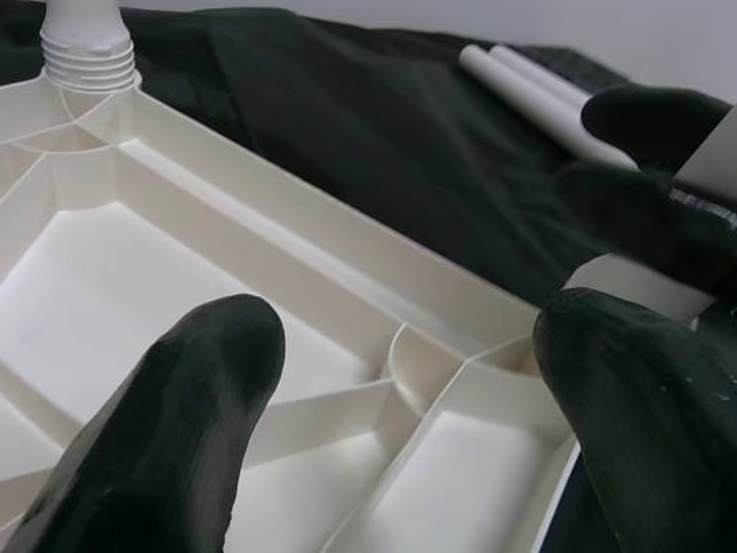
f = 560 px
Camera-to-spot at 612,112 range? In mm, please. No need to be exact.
about 216 millimetres

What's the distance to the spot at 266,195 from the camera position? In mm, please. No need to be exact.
about 306 millimetres

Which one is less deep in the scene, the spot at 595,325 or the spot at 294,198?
the spot at 595,325

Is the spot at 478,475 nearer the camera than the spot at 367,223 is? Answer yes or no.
yes

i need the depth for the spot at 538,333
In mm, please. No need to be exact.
about 101 millimetres

